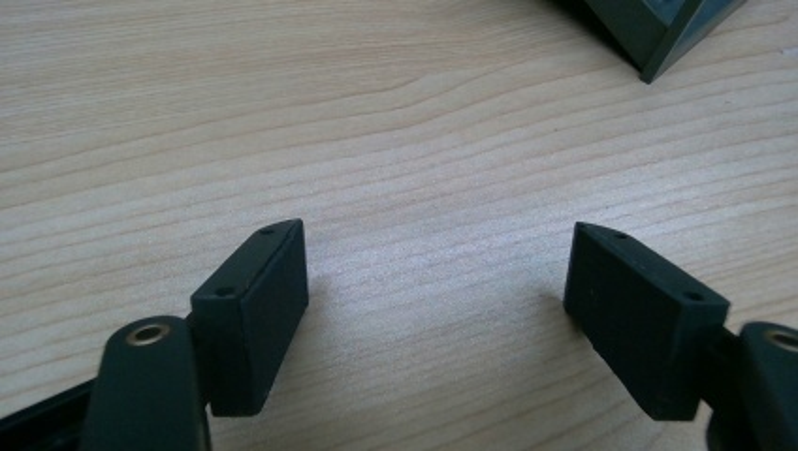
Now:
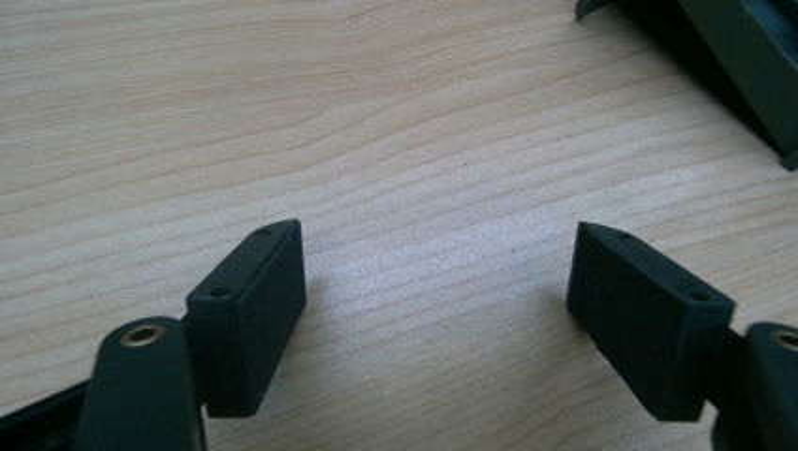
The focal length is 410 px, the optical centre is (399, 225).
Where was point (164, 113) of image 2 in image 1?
[269, 75]
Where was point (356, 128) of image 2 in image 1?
[449, 94]
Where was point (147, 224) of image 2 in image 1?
[263, 171]
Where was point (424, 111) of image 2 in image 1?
[512, 81]
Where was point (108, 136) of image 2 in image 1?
[219, 93]
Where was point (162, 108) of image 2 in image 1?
[267, 70]
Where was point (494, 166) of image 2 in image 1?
[581, 132]
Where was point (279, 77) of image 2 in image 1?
[373, 47]
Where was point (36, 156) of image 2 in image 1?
[157, 109]
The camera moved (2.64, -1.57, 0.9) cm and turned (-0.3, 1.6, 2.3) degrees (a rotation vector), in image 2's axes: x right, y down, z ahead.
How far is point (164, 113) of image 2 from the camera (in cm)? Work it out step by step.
In image 1: (269, 75)
Lens distortion: small
With the camera's turn undone = (269, 75) rotated by (0.3, -1.6, -2.3) degrees = (250, 77)
Parallax in x = 250 − 164 = 86 px
Pixels from centre = 250 − 399 = -149 px
Depth = (focal length × move right − pixels from centre × move ahead) ÷ parallax = (410 × 2.64 − (-149) × 0.9) ÷ 86 = (1082.4 − (-134.1)) ÷ 86 = 1216.5 ÷ 86 = 14.1 cm
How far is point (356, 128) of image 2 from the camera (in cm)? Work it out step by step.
In image 1: (449, 94)
Lens distortion: small
With the camera's turn undone = (449, 94) rotated by (0.3, -1.6, -2.3) degrees = (432, 90)
Parallax in x = 432 − 356 = 76 px
Pixels from centre = 432 − 399 = 33 px
Depth = (focal length × move right − pixels from centre × move ahead) ÷ parallax = (410 × 2.64 − 33 × 0.9) ÷ 76 = (1082.4 − 29.7) ÷ 76 = 1052.7 ÷ 76 = 13.9 cm
